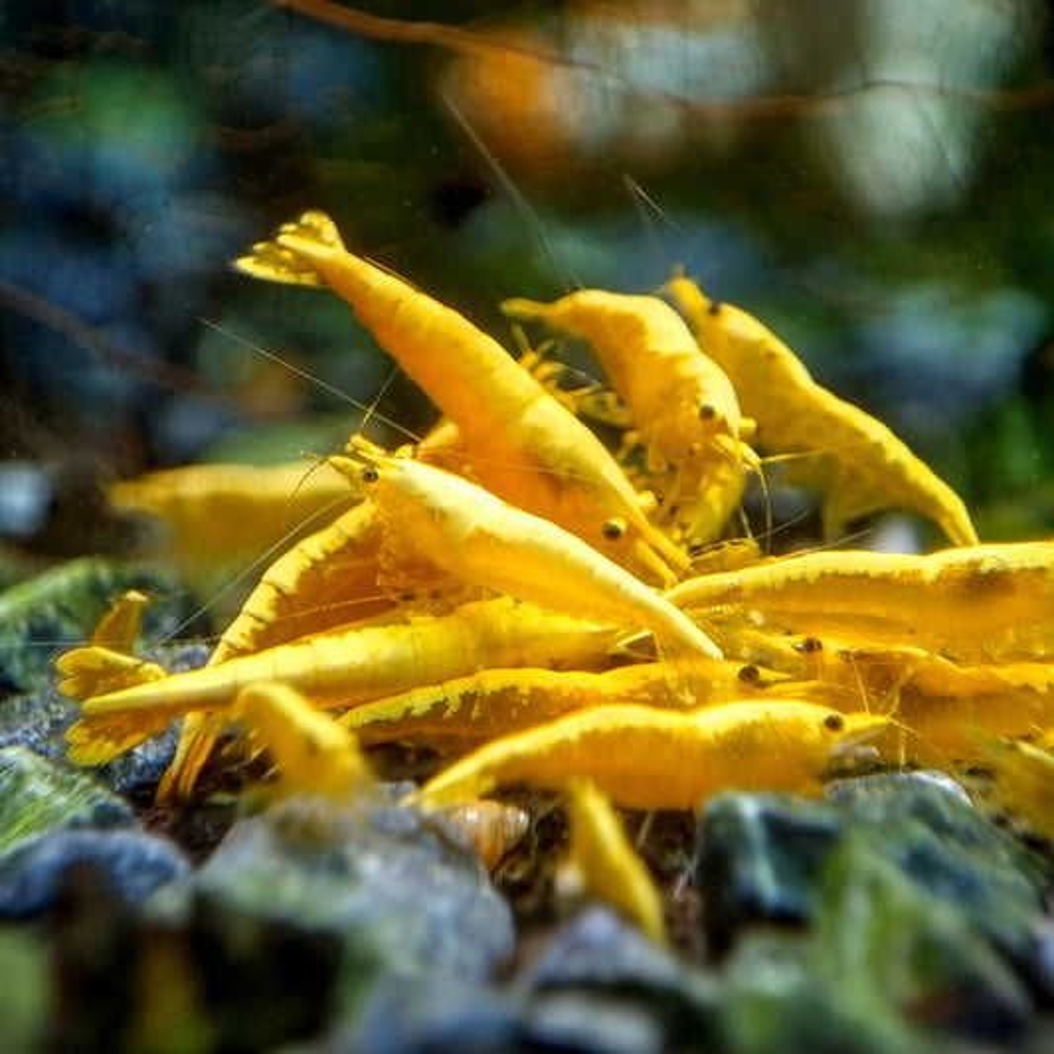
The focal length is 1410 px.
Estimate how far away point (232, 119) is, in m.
0.074
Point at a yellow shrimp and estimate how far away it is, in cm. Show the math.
Location: (335, 669)
Opposite edges: (70, 728), (615, 629)
Span in pixels = √((615 − 70)² + (728 − 629)²) = 554 px
Real span ≈ 2.3 cm
Depth = focal length × real span / span in pixels = 1410 × 2.3 / 554 = 5.9 cm
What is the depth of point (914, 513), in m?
0.080
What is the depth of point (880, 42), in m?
0.079
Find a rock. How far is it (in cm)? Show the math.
Location: (871, 916)
Opposite edges: (693, 877), (1041, 944)
Span in pixels = √((1041 − 693)² + (944 − 877)²) = 354 px
Real span ≈ 1.1 cm
Depth = focal length × real span / span in pixels = 1410 × 1.1 / 354 = 4.4 cm
